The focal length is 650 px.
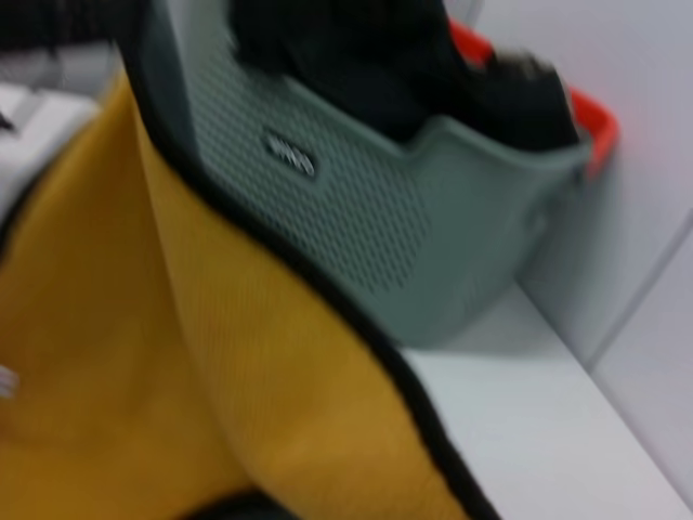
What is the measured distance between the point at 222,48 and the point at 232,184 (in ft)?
0.381

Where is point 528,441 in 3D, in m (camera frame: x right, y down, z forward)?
(0.140, 0.143, 0.527)

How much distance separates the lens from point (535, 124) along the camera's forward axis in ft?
1.741

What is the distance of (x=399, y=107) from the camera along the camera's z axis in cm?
50.1

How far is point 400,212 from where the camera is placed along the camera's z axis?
0.508 metres

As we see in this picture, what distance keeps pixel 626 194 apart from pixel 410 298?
235mm

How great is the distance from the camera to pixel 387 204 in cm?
51.0

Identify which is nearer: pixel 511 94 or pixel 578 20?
pixel 511 94

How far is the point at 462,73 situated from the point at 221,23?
0.196 meters

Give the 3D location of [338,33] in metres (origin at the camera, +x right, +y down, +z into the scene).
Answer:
(-0.012, -0.184, 0.528)

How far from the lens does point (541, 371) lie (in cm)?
61.2

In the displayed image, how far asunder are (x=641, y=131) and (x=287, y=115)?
0.322 meters

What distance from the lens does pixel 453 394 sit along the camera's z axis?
536 mm

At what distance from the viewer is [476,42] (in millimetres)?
677

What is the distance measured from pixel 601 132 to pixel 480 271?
177 millimetres

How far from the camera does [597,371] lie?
64.0cm

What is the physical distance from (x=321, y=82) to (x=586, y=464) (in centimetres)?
36.8

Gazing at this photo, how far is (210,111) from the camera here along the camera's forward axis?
1.865ft

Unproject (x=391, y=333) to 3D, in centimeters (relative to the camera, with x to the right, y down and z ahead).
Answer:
(3.3, 6.2, 56.7)
